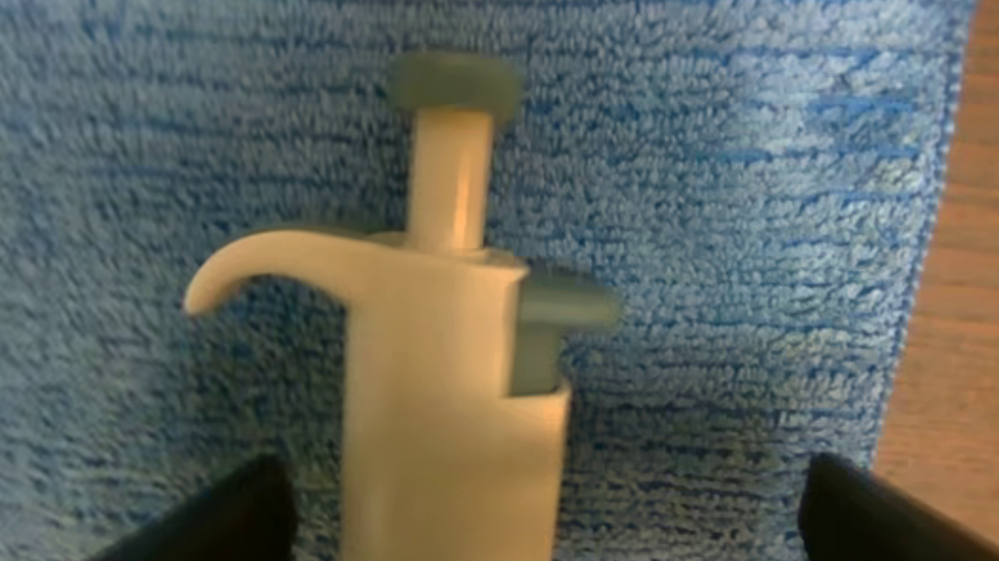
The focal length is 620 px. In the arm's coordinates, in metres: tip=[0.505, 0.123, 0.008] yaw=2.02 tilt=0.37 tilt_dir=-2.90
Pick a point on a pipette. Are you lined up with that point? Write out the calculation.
Pipette: pixel (450, 417)
Where the gripper would land: (533, 492)
Error right in the picture ≈ -0.011 m
Error up in the picture ≈ 0.016 m
Picture right, in the arm's axes = (cos(yaw), sin(yaw)) = (cos(2.02), sin(2.02)) = (-0.434, 0.901)
Picture up, in the arm's axes = (-sin(yaw), cos(yaw)) = (-0.901, -0.434)
Move = error right × picture right + error up × picture up = -0.011 × (-0.434, 0.901) + 0.016 × (-0.901, -0.434) = (-0.010, -0.017) m
Goal = tip + move = (0.505, 0.123) + (-0.010, -0.017) = (0.495, 0.106) m
Length of the move = √((-0.010)² + (-0.017)²) = 0.01972 m
Lined up (within 0.02 m)? 0.01972 < 0.02, so yes
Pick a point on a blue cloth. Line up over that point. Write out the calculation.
Blue cloth: pixel (753, 207)
Where the gripper would land: (533, 492)
Error right in the picture ≈ 0.035 m
Error up in the picture ≈ 0.044 m
Picture right, in the arm's axes = (cos(yaw), sin(yaw)) = (cos(2.02), sin(2.02)) = (-0.434, 0.901)
Picture up, in the arm's axes = (-sin(yaw), cos(yaw)) = (-0.901, -0.434)
Move = error right × picture right + error up × picture up = 0.035 × (-0.434, 0.901) + 0.044 × (-0.901, -0.434) = (-0.055, 0.012) m
Goal = tip + move = (0.505, 0.123) + (-0.055, 0.012) = (0.450, 0.135) m
Length of the move = √((-0.055)² + 0.012²) = 0.056 m
Lined up already (within 0.02 m)? 0.056 ≥ 0.02, so no
